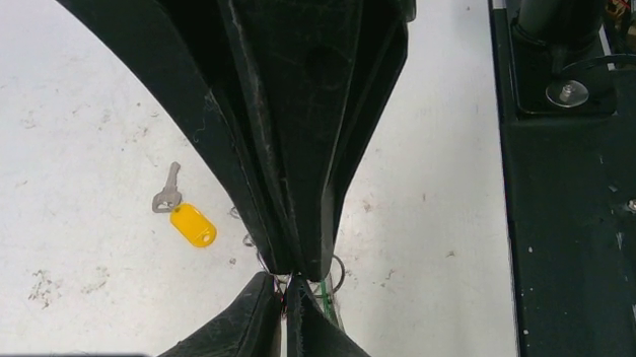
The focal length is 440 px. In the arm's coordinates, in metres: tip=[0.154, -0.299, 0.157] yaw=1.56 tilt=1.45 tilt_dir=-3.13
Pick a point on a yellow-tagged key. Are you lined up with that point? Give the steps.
Yellow-tagged key: at (194, 226)
Spot straight below the gripper: (282, 282)
Error right in the image ≈ -0.105 m
Error up in the image ≈ 0.124 m
Image right, in the arm's axes = (cos(yaw), sin(yaw)) = (cos(1.56), sin(1.56)) = (0.011, 1.000)
Image up, in the arm's axes = (-sin(yaw), cos(yaw)) = (-1.000, 0.011)
Move = error right × image right + error up × image up = -0.105 × (0.011, 1.000) + 0.124 × (-1.000, 0.011) = (-0.125, -0.104) m
Goal = tip + move = (0.154, -0.299) + (-0.125, -0.104) = (0.029, -0.403) m
Length of the move = √((-0.125)² + (-0.104)²) = 0.163 m
Lined up (within 0.02 m)? 0.163 ≥ 0.02, so no
